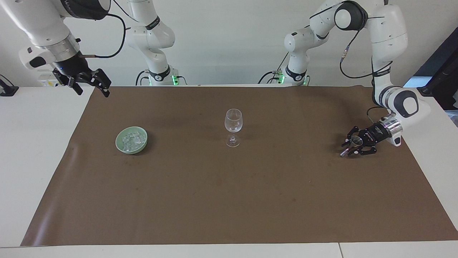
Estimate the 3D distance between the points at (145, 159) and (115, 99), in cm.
42.7
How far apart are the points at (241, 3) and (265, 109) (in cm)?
82.1
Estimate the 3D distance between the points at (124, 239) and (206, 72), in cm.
147.2
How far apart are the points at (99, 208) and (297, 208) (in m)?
0.767
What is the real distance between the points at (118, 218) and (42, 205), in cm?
30.5
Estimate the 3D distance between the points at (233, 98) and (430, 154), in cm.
97.1
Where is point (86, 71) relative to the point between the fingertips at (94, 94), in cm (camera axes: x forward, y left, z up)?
-9.9, -3.7, 4.9
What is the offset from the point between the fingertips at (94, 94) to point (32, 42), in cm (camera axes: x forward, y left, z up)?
-20.3, 2.0, 8.9
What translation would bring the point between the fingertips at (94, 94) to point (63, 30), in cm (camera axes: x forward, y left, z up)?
-19.2, -4.3, 12.1
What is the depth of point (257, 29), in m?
1.633
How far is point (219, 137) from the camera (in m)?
1.048
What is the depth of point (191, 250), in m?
0.771
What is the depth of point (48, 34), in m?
0.505
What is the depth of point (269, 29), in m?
1.630
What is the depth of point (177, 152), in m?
0.994
